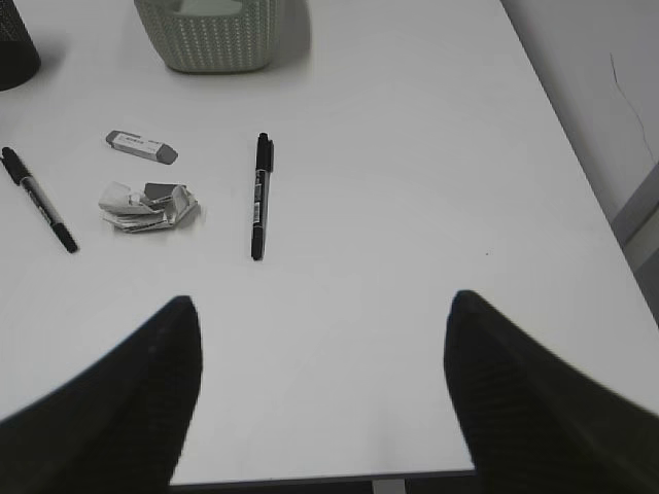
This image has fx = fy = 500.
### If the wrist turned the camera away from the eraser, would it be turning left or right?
Right

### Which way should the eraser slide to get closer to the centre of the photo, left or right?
Right

